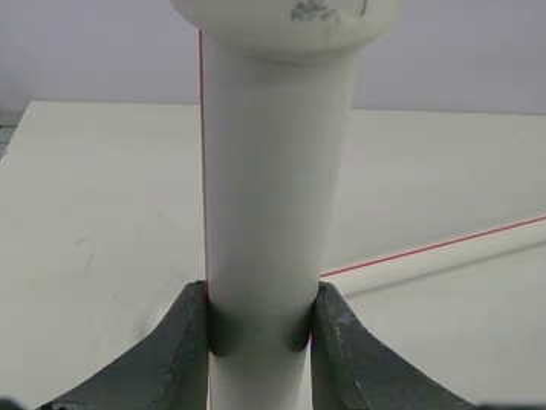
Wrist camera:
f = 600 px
> From where this photo was taken, how far away is the surface at <493, 221>? Round it. Write numbers in words.
Fifty-five centimetres.
> From where this photo was taken, how far away is the surface at <429, 320>? Round it. Write numbers in words.
Forty-six centimetres.
> From where this photo was taken, how far away is the surface at <482, 343>? Round it. Write numbers in words.
Forty-five centimetres.
> From where this photo was taken, how far away is the surface at <505, 244>? Round it. Write numbers in words.
Fifty-two centimetres.
> From where this photo was taken, how far away is the surface at <399, 167>? Round it. Write numbers in words.
Sixty centimetres.
> From where this photo was taken, how far away is the surface at <347, 141>? Round it. Write numbers in words.
Sixty-two centimetres.
> At what distance from the camera does the surface at <540, 386> appear? Round it. Write numbers in words.
Forty-two centimetres.
